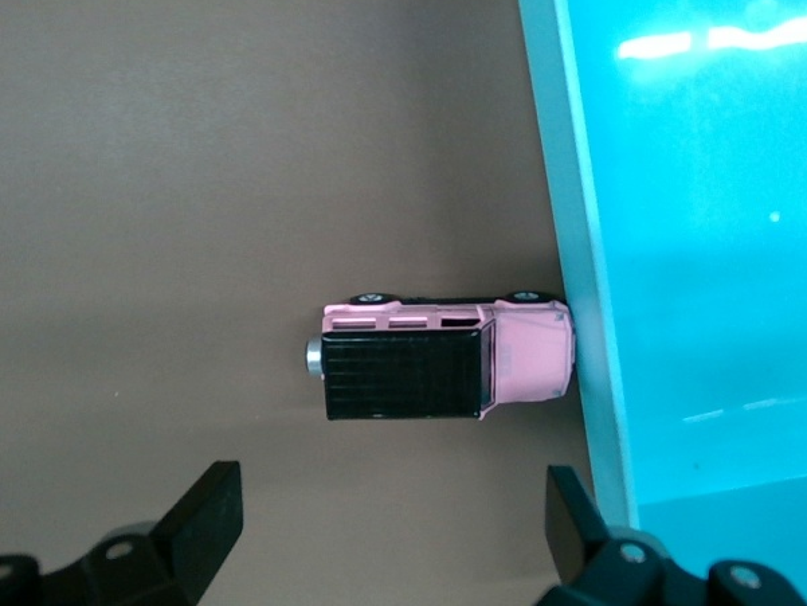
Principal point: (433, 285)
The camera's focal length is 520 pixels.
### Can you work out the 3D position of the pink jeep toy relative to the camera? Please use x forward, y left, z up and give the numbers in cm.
(23.4, 1.8, -3.3)

